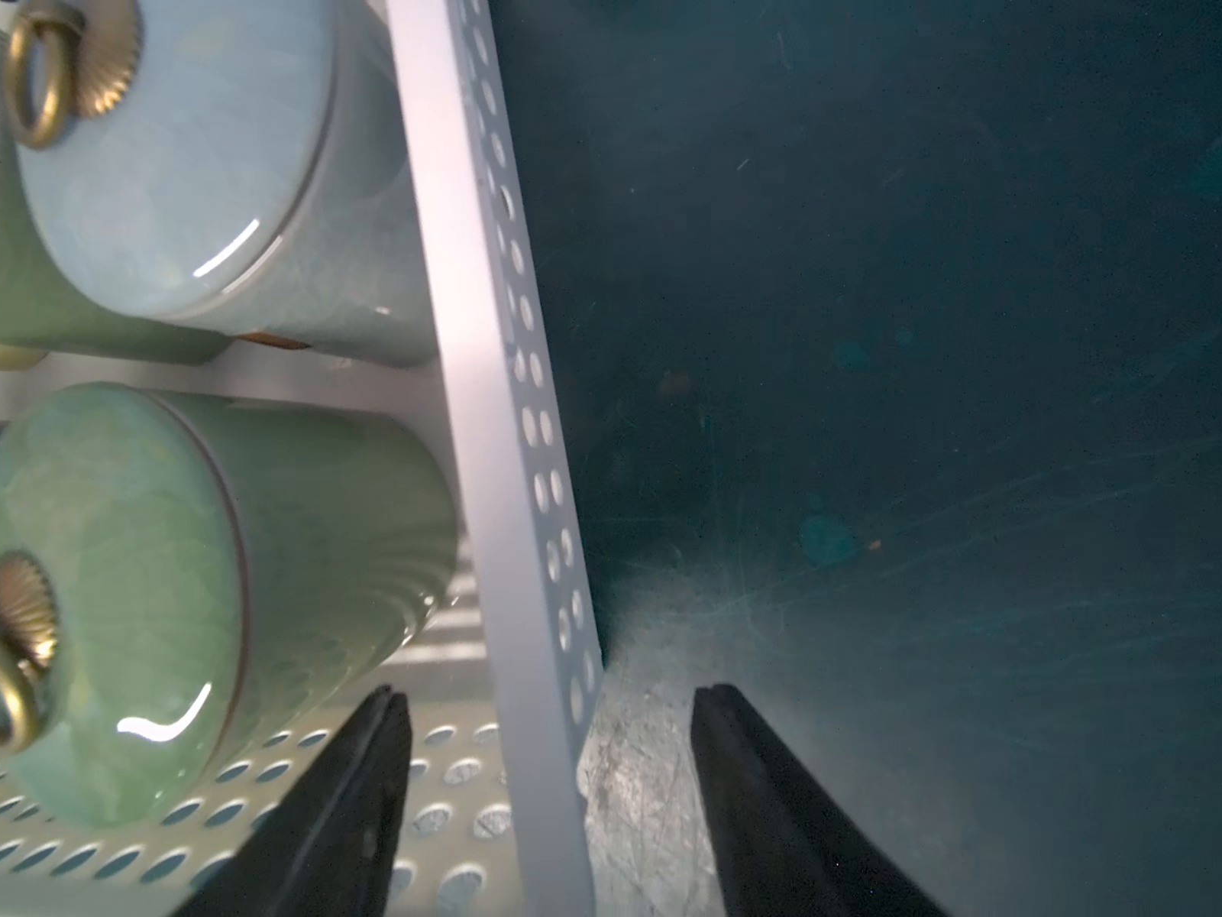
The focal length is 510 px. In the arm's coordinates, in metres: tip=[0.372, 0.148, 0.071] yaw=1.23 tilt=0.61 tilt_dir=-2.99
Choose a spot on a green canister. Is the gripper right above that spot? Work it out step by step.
Green canister: pixel (206, 552)
Spot straight below the gripper: (566, 735)
Error right in the image ≈ -0.065 m
Error up in the image ≈ 0.030 m
Image right, in the arm's axes = (cos(yaw), sin(yaw)) = (cos(1.23), sin(1.23)) = (0.334, 0.942)
Image up, in the arm's axes = (-sin(yaw), cos(yaw)) = (-0.942, 0.334)
Move = error right * image right + error up * image up = -0.065 * (0.334, 0.942) + 0.030 * (-0.942, 0.334) = (-0.050, -0.051) m
Goal = tip + move = (0.372, 0.148) + (-0.050, -0.051) = (0.322, 0.097) m
Distance to move = sqrt((-0.050)^2 + (-0.051)^2) = 0.071 m
Lined up (within 0.02 m)? 0.071 >= 0.02, so no
